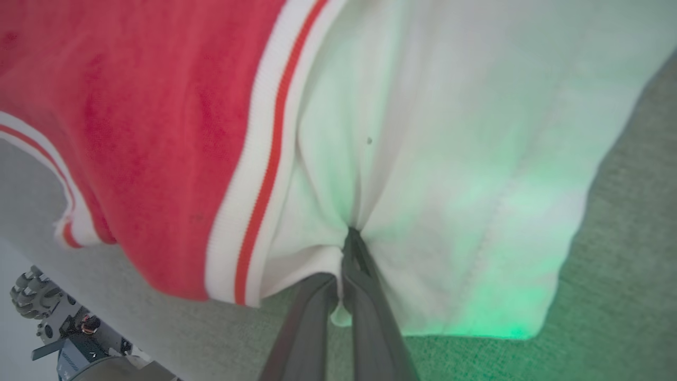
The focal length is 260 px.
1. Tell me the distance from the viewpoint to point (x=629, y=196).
approximately 2.5 inches
